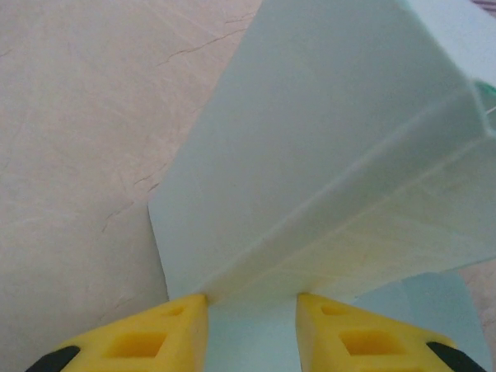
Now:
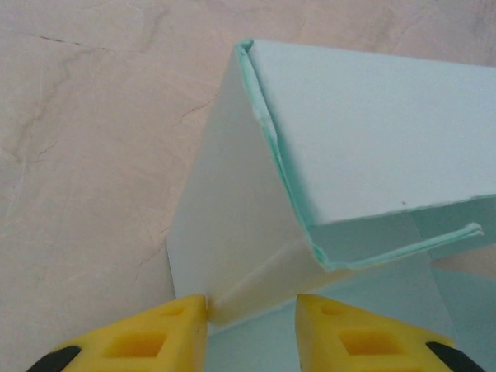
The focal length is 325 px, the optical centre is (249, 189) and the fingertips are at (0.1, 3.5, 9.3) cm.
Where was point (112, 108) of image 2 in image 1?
[87, 26]
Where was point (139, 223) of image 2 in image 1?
[111, 167]
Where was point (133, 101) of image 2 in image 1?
[114, 25]
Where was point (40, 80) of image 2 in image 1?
out of view
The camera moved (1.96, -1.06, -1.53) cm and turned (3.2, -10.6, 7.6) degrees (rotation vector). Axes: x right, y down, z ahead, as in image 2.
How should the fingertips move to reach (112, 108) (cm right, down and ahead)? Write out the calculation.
In image 1: (87, 26)
Lens distortion: small
Corrected for the turn = (87, 26) rotated by (-3.2, 10.6, -7.6) degrees = (143, 76)
Disparity in y = 76 - 108 = -32 px
Pixels from centre = 76 - 189 = -113 px
Depth = (focal length · move down - pixels from centre · move ahead) / disparity = (325 · (-1.06) - (-113) · (-1.53)) / (-32) = (-344.5 - 172.89) / (-32) = -517.39 / (-32) = 16.2 cm
Right of the camera = (x - centre x) · depth / focal length = (112 - 249) · 16.2 / 325 = -6.8 cm
Down from the camera = (y - centre y) · depth / focal length = (108 - 189) · 16.2 / 325 = -4.0 cm
From the fingertips = (right, down, depth) - fingertips = (-6.8, -4.0, 16.2) - (0.1, 3.5, 9.3) = (-6.9, -7.5, 6.9) cm
Between the fingers? no
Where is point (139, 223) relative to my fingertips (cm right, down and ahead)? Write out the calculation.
In image 1: (111, 167)
Lens distortion: small
Corrected for the turn = (111, 167) rotated by (-3.2, 10.6, -7.6) degrees = (177, 199)
Disparity in x = 177 - 139 = 38 px
Pixels from centre = 177 - 249 = -72 px
Depth = (focal length · move right - pixels from centre · move ahead) / disparity = (325 · 1.96 - (-72) · (-1.53)) / 38 = (637 - 110.16) / 38 = 526.84 / 38 = 13.9 cm
Right of the camera = (x - centre x) · depth / focal length = (139 - 249) · 13.9 / 325 = -4.7 cm
Down from the camera = (y - centre y) · depth / focal length = (223 - 189) · 13.9 / 325 = 1.5 cm
From the fingertips = (right, down, depth) - fingertips = (-4.7, 1.5, 13.9) - (0.1, 3.5, 9.3) = (-4.8, -2.0, 4.6) cm
Between the fingers? no
